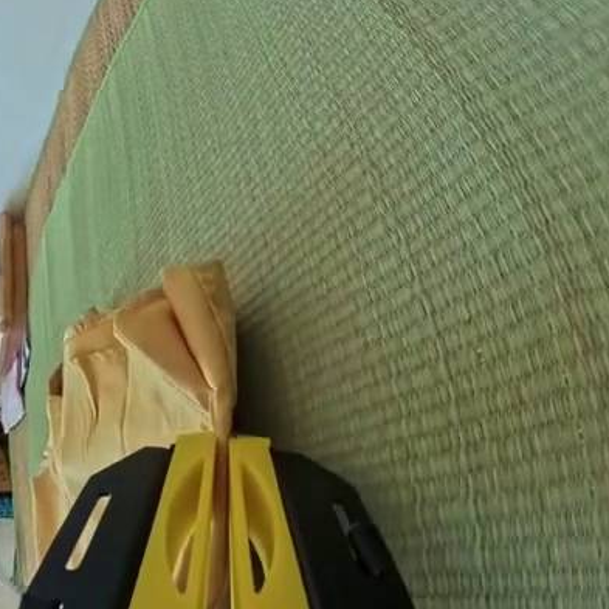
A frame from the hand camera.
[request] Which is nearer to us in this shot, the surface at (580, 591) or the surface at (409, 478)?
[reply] surface at (580, 591)
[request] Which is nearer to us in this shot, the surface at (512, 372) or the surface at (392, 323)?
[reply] surface at (512, 372)
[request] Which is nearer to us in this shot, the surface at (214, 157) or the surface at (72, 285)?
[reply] surface at (214, 157)
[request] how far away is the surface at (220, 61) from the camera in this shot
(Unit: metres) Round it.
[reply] 0.29
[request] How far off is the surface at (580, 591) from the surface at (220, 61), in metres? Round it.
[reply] 0.34
